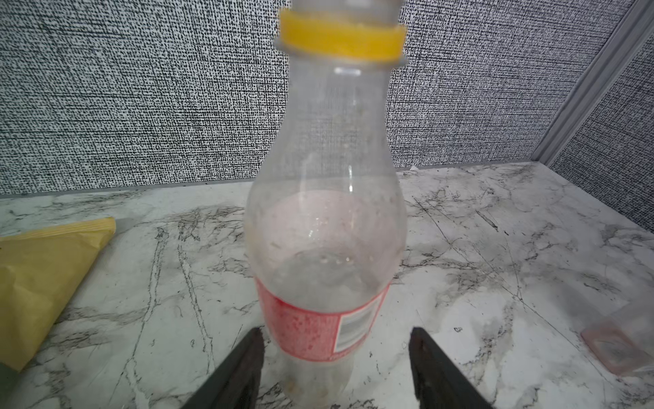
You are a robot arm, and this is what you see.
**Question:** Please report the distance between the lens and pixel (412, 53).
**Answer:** 0.376 m.

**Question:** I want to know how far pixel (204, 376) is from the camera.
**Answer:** 0.189 m.

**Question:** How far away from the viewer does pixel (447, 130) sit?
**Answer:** 0.480 m.

